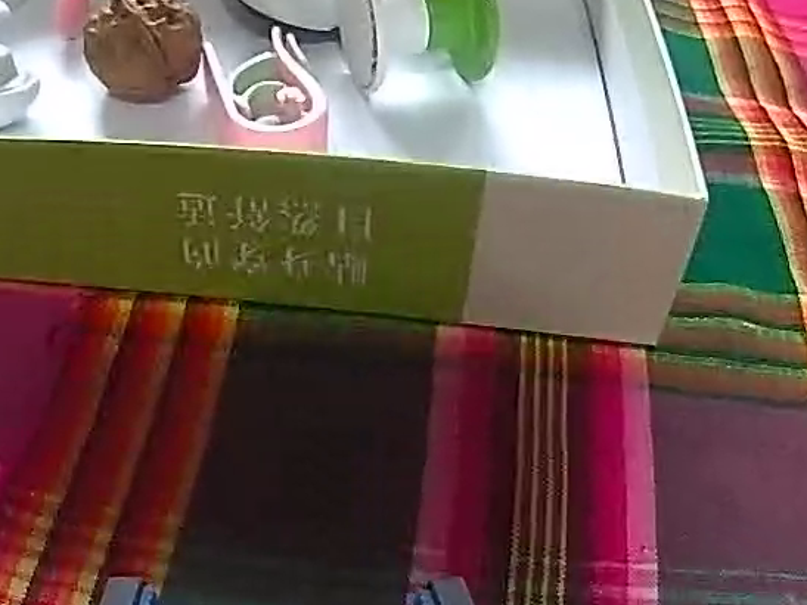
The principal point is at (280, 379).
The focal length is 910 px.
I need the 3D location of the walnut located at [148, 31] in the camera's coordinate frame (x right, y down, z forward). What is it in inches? (-1.2, -3.2, 7.8)
